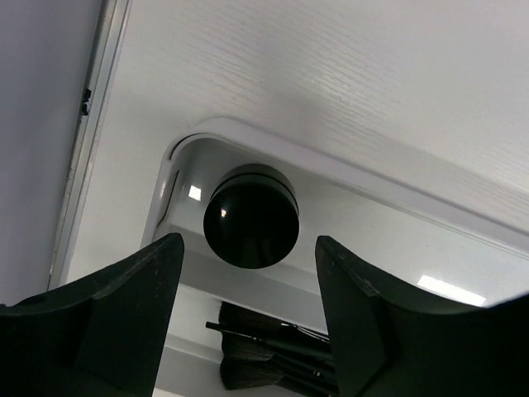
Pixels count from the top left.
Before I do anything, I need to know how wide the black round pot is. Tell me briefly. -> The real-world width of the black round pot is close to 4.3 cm.
Tell me the distance from the viewpoint to the black round pot. Tell me briefly. -> The z-distance from the camera to the black round pot is 14.7 cm.
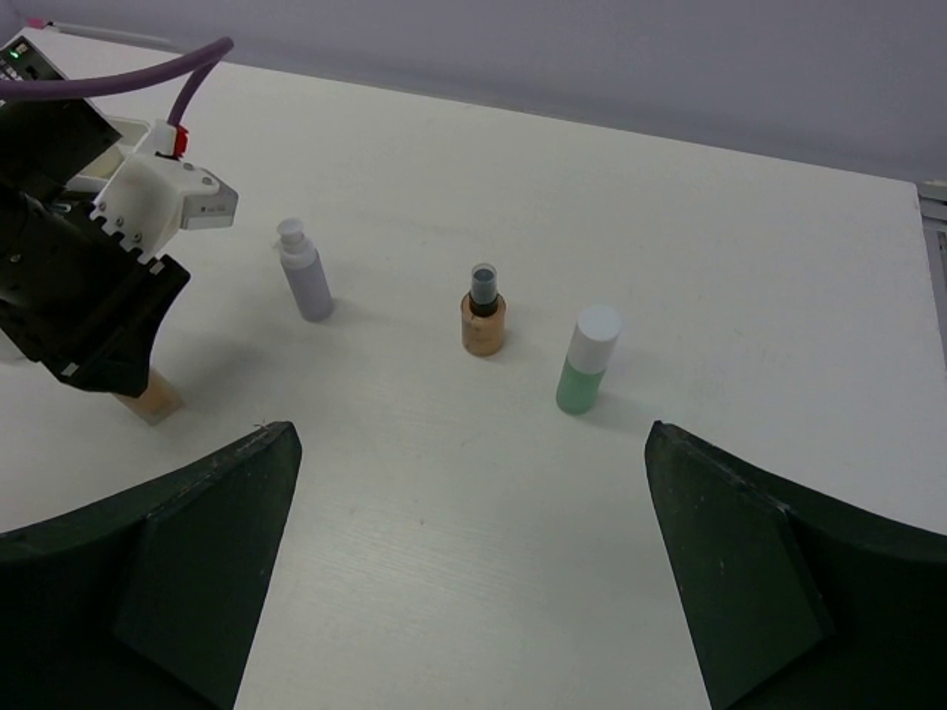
Before I do anything, I need to know how wide the green-white bottle is. Tell me briefly. -> The real-world width of the green-white bottle is close to 2.7 cm.
Tell me the distance from the viewpoint to the green-white bottle. Tell me briefly. -> The z-distance from the camera to the green-white bottle is 38.0 cm.
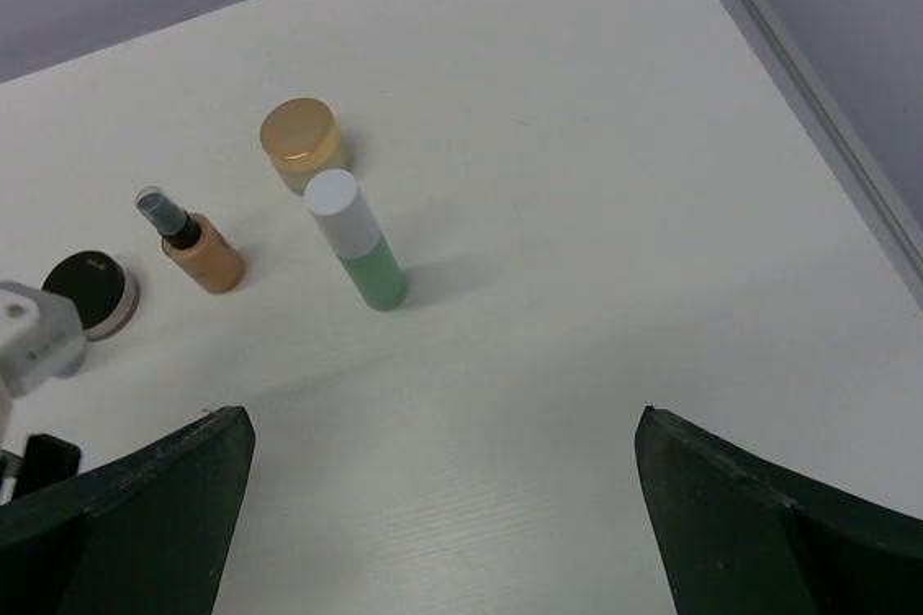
Before I do anything, I need to know how wide the tan bottle at x=192, y=241 is. Tell me briefly. -> The real-world width of the tan bottle at x=192, y=241 is close to 3.4 cm.
Tell me the distance from the viewpoint to the tan bottle at x=192, y=241. Tell me briefly. -> The z-distance from the camera to the tan bottle at x=192, y=241 is 41.9 cm.
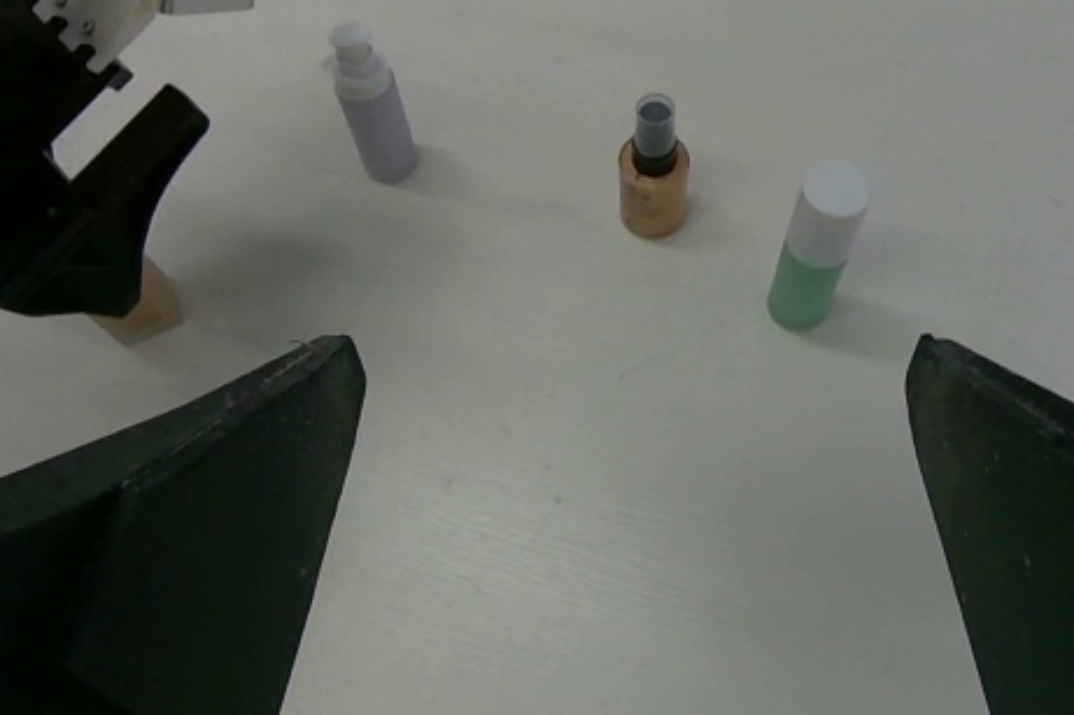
Tell me the distance from the viewpoint to the green-white bottle. Tell me briefly. -> The z-distance from the camera to the green-white bottle is 37.9 cm.
